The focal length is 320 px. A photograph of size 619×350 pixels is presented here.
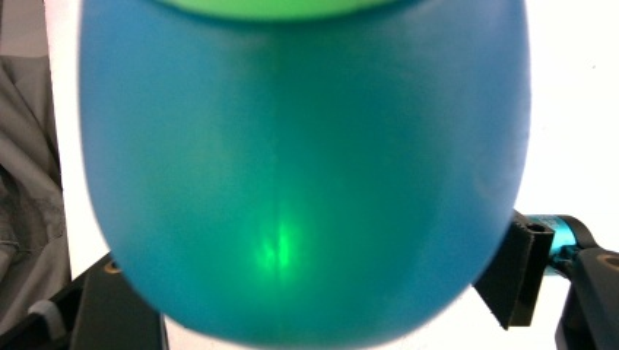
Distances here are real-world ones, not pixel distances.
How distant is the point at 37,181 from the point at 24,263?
61 mm

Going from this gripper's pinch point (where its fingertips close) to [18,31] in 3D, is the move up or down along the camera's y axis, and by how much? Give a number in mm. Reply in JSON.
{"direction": "up", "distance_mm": 581}

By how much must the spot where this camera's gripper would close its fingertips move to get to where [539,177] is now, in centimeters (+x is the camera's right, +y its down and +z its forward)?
(13.6, -0.5, 8.6)

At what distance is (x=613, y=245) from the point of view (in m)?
0.179

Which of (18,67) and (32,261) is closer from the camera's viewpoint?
(32,261)

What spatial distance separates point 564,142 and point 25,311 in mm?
379

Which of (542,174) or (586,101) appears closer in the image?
(542,174)

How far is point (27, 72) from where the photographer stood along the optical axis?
0.299 metres

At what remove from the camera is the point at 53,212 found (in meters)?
0.252

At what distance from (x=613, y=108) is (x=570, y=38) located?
0.217 feet

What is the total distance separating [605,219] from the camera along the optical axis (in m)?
0.186

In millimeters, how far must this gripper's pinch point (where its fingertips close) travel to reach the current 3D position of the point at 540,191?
157

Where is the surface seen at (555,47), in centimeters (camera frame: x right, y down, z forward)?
(18.8, -9.7, 24.1)

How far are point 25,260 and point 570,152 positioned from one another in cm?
38.8

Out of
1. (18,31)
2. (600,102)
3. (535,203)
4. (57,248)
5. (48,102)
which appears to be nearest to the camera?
(535,203)

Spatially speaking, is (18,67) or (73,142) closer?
(73,142)

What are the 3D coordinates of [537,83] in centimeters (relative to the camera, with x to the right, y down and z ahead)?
(16.5, -6.6, 22.8)

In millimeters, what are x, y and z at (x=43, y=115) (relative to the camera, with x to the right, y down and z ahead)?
(-240, -53, 284)

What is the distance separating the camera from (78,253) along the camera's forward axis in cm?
19.2

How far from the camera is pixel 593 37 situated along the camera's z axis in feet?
0.798

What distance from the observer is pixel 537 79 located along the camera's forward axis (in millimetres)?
229

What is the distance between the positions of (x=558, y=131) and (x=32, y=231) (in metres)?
0.392

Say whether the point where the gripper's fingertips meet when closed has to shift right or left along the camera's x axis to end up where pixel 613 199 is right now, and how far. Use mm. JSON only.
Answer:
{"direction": "right", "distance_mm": 175}

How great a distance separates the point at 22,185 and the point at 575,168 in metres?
0.401

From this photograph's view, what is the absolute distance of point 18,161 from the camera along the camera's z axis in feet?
0.806

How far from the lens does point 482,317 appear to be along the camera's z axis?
16.7cm

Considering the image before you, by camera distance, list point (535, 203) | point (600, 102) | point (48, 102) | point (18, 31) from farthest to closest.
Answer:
point (18, 31) → point (48, 102) → point (600, 102) → point (535, 203)
